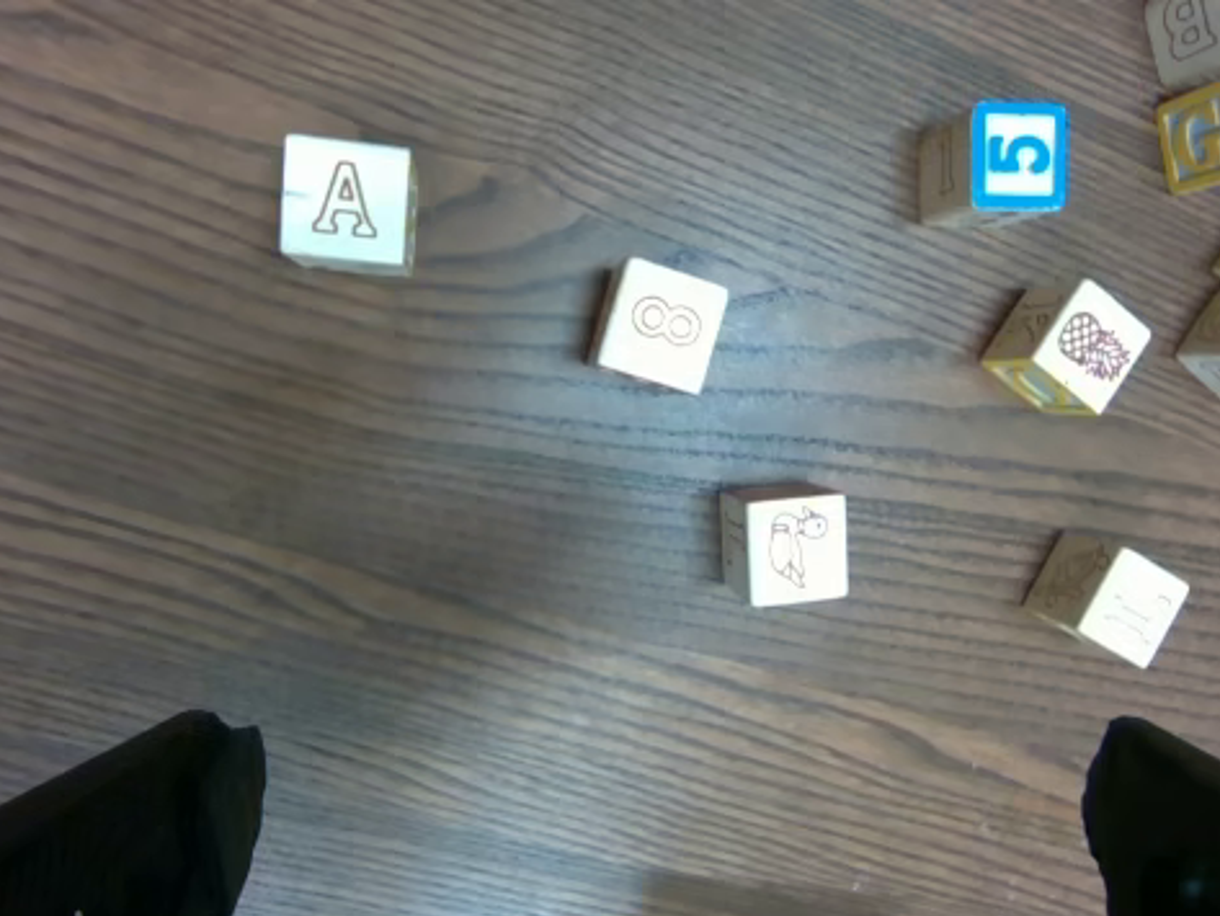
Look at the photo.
For the white cube at <782, 519>, the width is 4 centimeters.
